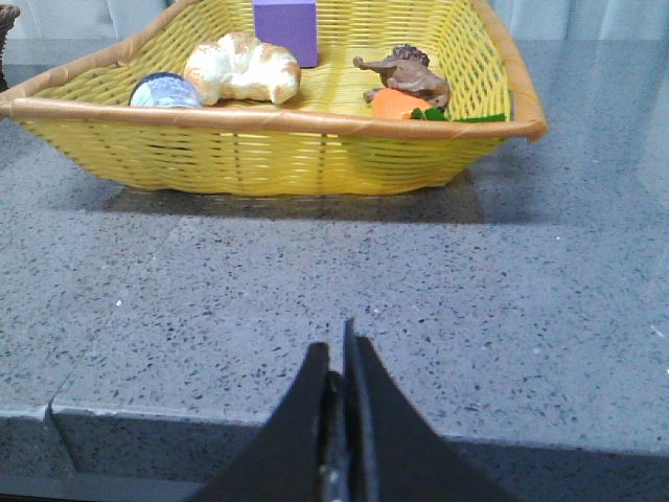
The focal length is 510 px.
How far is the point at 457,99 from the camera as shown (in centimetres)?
39.5

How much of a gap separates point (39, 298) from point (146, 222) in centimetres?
7.3

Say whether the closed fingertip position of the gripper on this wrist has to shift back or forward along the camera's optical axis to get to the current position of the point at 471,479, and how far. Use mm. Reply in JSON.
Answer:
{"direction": "back", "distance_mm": 52}

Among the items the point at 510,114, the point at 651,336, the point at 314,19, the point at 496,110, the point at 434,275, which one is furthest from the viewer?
the point at 314,19

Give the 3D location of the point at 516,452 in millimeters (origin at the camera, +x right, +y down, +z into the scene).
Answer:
(62, 71, 174)

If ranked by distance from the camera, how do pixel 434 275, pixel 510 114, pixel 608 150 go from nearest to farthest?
pixel 434 275 < pixel 510 114 < pixel 608 150

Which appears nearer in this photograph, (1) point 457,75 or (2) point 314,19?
(1) point 457,75

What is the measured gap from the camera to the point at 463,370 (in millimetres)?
198

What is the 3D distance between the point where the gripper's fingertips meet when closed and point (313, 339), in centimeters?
9.8

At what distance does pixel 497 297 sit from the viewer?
23.5cm

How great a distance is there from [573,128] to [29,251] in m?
0.39

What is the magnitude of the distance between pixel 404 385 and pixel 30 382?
0.462 ft

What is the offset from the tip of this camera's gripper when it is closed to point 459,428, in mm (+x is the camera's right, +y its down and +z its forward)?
(41, 33, 60)

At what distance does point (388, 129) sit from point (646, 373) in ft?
0.49

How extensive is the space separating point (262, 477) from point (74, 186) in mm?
317

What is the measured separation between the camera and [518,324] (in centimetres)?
21.9

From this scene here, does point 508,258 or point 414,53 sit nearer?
point 508,258

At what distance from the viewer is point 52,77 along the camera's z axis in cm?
32.1

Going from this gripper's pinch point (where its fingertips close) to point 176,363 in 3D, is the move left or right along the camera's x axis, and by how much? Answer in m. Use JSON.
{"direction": "left", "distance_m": 0.064}

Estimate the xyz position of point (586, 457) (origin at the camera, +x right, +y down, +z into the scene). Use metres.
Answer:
(0.085, 0.072, 0.172)

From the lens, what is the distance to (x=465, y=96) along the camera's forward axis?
1.239ft

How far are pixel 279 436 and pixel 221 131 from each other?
208mm

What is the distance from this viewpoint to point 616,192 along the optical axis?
31.8cm

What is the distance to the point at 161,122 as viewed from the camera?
258 mm

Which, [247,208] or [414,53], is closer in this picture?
[247,208]

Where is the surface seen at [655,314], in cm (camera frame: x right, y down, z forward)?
(14.0, 3.2, 22.4)

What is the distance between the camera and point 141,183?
311 millimetres
